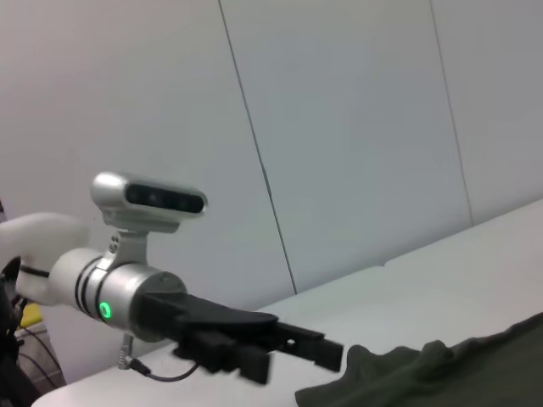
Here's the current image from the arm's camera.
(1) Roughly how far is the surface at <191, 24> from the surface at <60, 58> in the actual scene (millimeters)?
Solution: approximately 201 mm
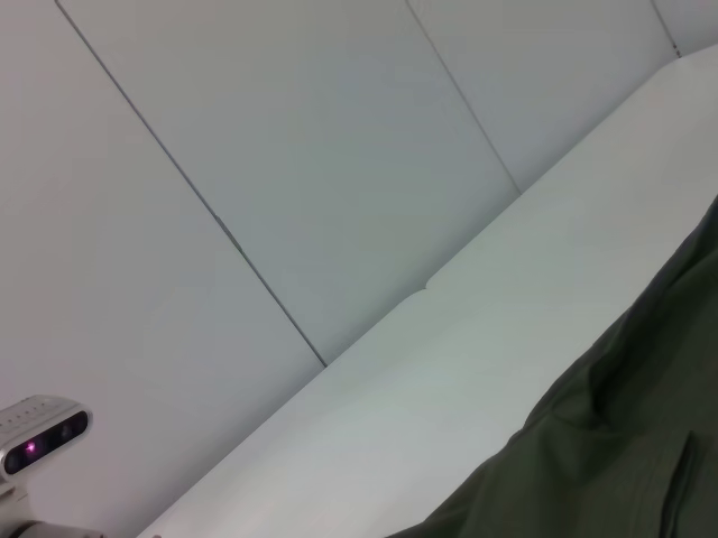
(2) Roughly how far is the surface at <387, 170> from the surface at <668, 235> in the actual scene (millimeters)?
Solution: approximately 402 mm
